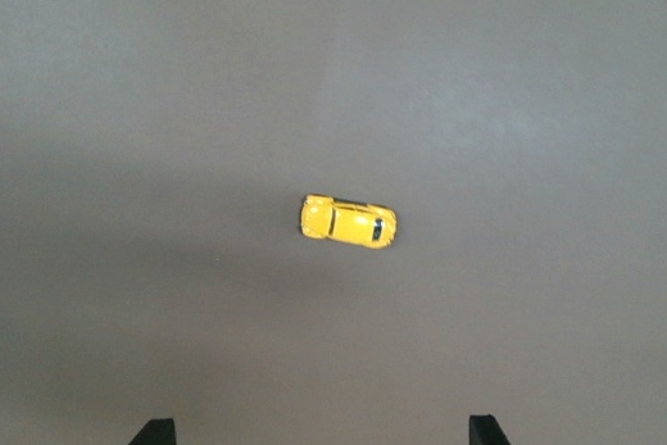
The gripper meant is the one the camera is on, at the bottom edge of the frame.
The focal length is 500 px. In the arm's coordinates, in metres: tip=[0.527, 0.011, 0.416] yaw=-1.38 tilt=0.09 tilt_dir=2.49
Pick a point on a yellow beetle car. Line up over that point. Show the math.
Yellow beetle car: pixel (363, 225)
Where the gripper would land: (367, 237)
Gap right in the image ≈ -0.003 m
Gap up in the image ≈ 0.014 m
Image right, in the arm's axes = (cos(yaw), sin(yaw)) = (cos(-1.38), sin(-1.38)) = (0.190, -0.982)
Image up, in the arm's axes = (-sin(yaw), cos(yaw)) = (0.982, 0.190)
Move = gap right * image right + gap up * image up = -0.003 * (0.190, -0.982) + 0.014 * (0.982, 0.190) = (0.013, 0.006) m
New position = tip + move = (0.527, 0.011) + (0.013, 0.006) = (0.540, 0.017) m
Length of the move = sqrt(0.013^2 + 0.006^2) = 0.014 m
Lined up before the move (within 0.02 m)? 0.014 < 0.02, so yes
